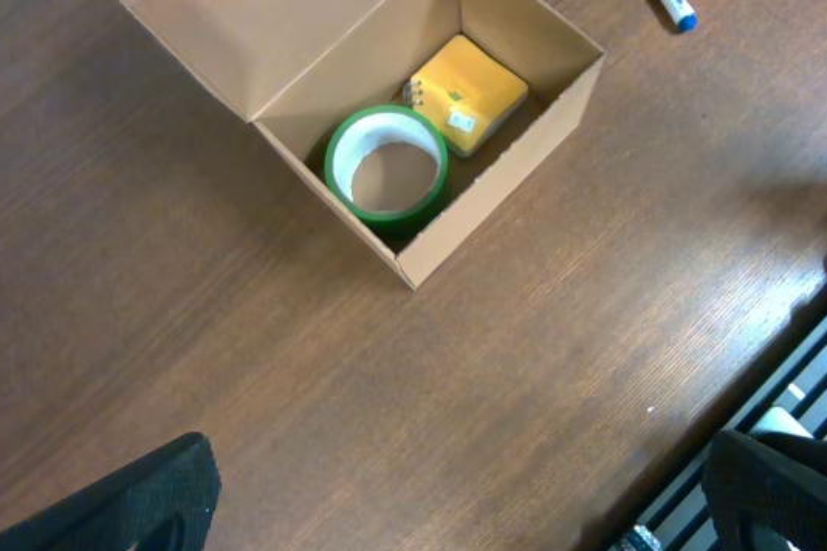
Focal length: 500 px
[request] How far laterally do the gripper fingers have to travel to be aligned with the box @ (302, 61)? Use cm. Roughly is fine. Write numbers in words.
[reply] Eleven centimetres left.
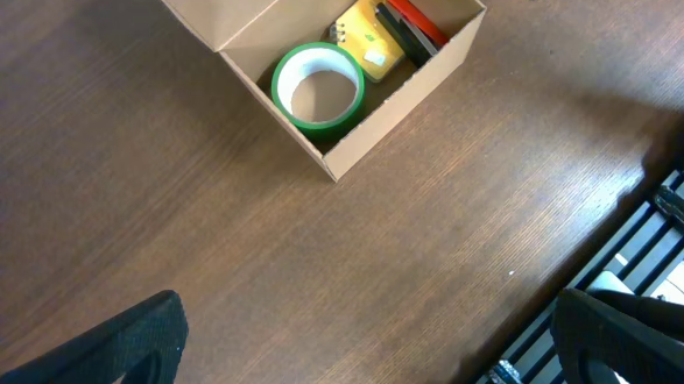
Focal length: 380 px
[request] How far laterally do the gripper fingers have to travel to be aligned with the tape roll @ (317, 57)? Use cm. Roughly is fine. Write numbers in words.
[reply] Six centimetres left.
